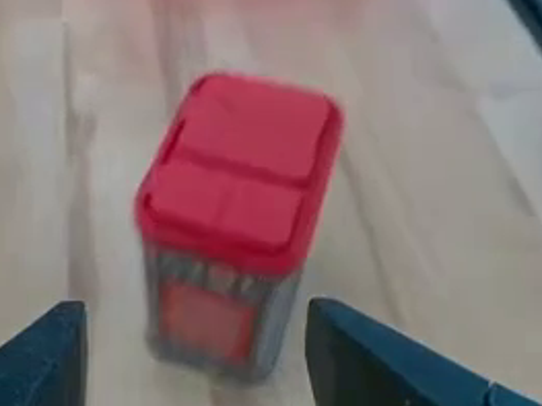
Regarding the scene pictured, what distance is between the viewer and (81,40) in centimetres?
32.7

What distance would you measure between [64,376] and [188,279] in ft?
0.327

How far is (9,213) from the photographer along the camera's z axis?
25.9cm

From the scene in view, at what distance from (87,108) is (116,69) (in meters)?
0.029

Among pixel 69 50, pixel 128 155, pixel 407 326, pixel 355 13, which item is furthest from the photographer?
pixel 355 13

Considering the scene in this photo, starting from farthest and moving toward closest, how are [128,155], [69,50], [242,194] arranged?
[69,50], [128,155], [242,194]

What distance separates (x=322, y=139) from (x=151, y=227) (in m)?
0.054

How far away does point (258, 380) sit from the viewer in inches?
8.99

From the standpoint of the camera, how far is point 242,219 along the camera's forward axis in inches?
6.65

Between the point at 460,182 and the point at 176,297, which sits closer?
the point at 176,297

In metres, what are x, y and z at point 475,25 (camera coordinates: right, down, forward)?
(0.098, -0.088, 0.360)

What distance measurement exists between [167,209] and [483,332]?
0.137m

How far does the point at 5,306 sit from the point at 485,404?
20.0cm

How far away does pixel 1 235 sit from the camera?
0.252m

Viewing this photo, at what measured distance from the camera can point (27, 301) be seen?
0.236 meters

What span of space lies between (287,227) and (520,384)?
120 millimetres

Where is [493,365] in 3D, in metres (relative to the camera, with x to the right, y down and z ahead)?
(0.073, 0.055, 0.246)

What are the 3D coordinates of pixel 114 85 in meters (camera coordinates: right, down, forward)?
(-0.075, -0.056, 0.310)

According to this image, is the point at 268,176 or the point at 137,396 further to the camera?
the point at 137,396

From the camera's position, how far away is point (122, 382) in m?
0.223

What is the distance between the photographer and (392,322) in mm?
251

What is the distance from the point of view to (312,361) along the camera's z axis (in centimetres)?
10.7
